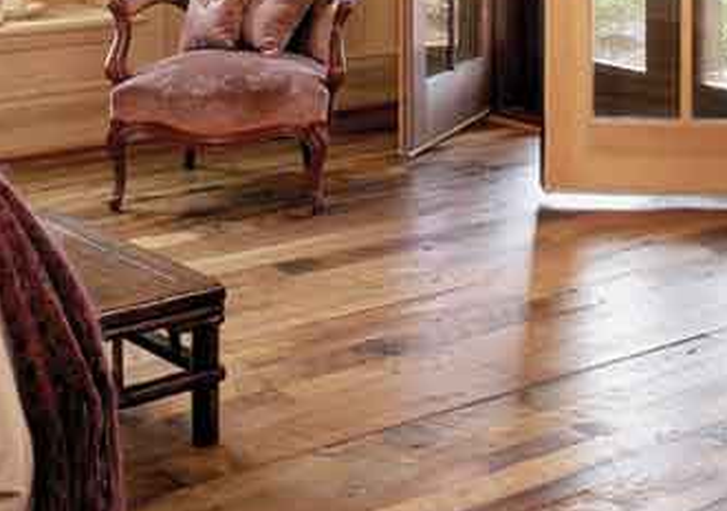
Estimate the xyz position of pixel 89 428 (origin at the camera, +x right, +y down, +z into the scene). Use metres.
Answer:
(-0.32, 0.20, 2.25)

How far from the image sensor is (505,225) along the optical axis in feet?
17.5

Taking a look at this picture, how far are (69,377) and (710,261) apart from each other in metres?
2.98

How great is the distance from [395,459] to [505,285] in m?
1.25

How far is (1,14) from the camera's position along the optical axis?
6.26 m

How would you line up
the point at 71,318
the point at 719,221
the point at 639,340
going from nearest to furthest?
the point at 71,318 → the point at 639,340 → the point at 719,221

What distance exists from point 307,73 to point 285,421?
1.88 meters

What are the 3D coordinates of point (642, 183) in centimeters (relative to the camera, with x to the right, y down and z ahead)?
(80, -20, 557)

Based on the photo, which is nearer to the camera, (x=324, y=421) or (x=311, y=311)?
(x=324, y=421)

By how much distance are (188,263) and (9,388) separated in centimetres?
274

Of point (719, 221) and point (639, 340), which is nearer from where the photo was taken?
point (639, 340)

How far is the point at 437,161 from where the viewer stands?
20.3 ft

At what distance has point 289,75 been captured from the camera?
538 cm

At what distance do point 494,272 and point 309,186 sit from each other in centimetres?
95

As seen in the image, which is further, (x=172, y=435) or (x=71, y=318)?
(x=172, y=435)

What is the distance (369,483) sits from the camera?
341 centimetres

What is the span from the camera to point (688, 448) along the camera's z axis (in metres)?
3.59

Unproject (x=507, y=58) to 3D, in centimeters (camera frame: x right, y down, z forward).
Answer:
(53, -73, 720)

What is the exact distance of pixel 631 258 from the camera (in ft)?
16.3

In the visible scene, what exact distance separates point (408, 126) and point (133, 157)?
887 millimetres

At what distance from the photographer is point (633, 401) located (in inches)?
151

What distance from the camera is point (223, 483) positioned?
3.42 metres

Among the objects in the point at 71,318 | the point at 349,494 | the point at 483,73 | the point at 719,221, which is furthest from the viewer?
the point at 483,73
